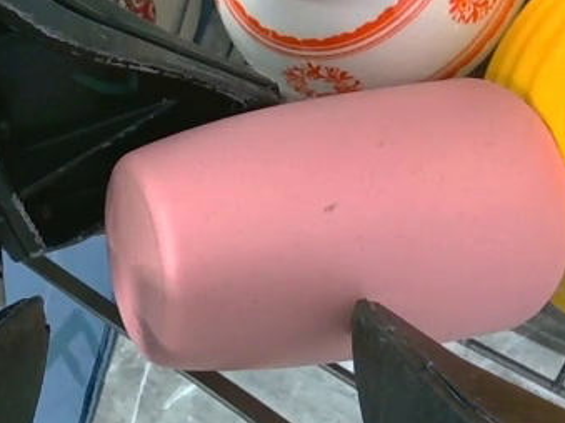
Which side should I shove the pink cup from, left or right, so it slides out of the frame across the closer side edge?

left

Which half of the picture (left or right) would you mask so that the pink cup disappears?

right

